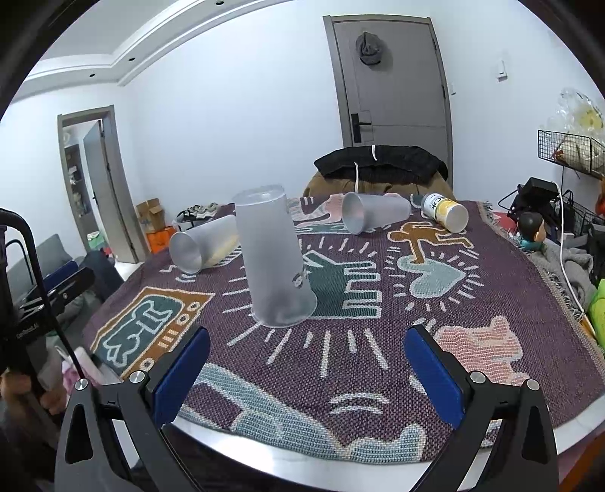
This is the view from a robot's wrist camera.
<question>Is the grey door at <393, 80> nearer the camera than the yellow can at <446, 210> is?</question>
<answer>no</answer>
<question>State how much farther from the camera the woven blanket at <378, 333> is than the worktop at <265, 450>. In millimetres, please. Tell me briefly.</question>
<answer>97 millimeters more distance.</answer>
<question>Tell me the distance between the camera and point <440, 337>. In millimetres, please. Tell me briefly.</question>
<answer>It's about 210 millimeters away.</answer>
<question>How far does the camera sit from point <287, 430> in millimetres? Tell me briefly.</question>
<answer>Estimated at 154 millimeters.</answer>
<question>Find which of point <405, 283> and point <207, 121> lies farther from the camera. Tell me briefly.</question>
<answer>point <207, 121></answer>
<question>What's the camera depth reading for point <338, 77> in millimetres? Tell me briefly.</question>
<answer>The depth is 1369 millimeters.</answer>
<question>How far off is point <256, 94> from whoever took this picture in millimetres? Tell me briefly.</question>
<answer>Approximately 1555 millimeters.</answer>
